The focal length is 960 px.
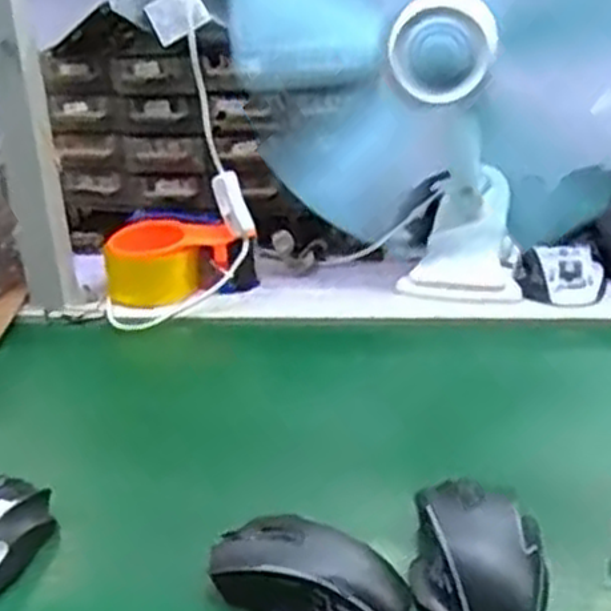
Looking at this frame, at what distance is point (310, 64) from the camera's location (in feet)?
3.010

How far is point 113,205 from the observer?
102.0 centimetres

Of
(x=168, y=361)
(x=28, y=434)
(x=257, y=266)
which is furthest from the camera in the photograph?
(x=257, y=266)

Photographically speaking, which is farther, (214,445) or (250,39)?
(250,39)

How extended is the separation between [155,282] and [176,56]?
213 mm

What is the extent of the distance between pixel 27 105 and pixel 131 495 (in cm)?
37.0

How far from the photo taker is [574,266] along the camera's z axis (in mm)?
872

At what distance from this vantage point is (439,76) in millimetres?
768

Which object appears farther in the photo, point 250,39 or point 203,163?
point 203,163

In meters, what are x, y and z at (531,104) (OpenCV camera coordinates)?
(0.222, -0.198, 0.983)

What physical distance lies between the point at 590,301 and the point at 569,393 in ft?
0.399

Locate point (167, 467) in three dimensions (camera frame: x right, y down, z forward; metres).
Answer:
(-0.107, 0.126, 0.729)

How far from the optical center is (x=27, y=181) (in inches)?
35.70

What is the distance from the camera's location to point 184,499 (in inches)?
27.87

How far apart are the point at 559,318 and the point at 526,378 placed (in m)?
0.086

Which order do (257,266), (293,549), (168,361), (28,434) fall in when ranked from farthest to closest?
(257,266) > (168,361) > (28,434) > (293,549)

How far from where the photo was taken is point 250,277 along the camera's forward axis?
0.936m

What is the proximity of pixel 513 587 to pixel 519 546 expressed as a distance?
2.5 centimetres

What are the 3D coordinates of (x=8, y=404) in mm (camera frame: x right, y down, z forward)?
(-247, 82, 778)

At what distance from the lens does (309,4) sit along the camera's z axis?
885mm

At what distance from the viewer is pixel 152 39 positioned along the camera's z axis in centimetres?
91.0

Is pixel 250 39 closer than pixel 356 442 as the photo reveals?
No

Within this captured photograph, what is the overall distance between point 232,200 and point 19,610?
434mm
